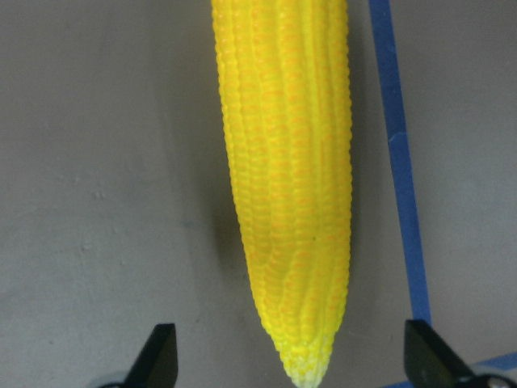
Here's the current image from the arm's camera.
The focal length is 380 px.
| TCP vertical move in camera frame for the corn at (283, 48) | up |
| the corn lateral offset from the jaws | left 4 mm |
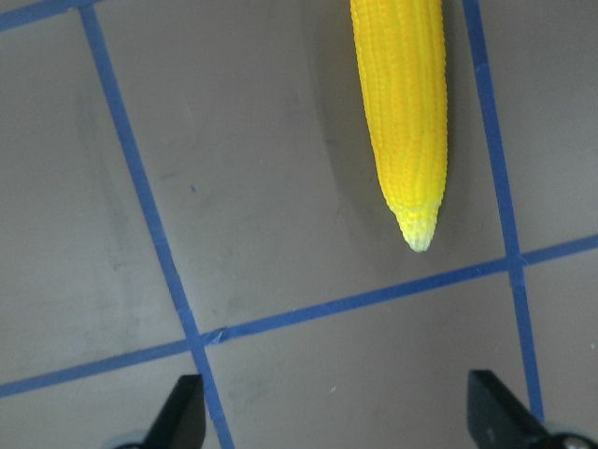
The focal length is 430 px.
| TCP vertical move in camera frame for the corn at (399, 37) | up |
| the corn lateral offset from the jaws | right 41 mm |
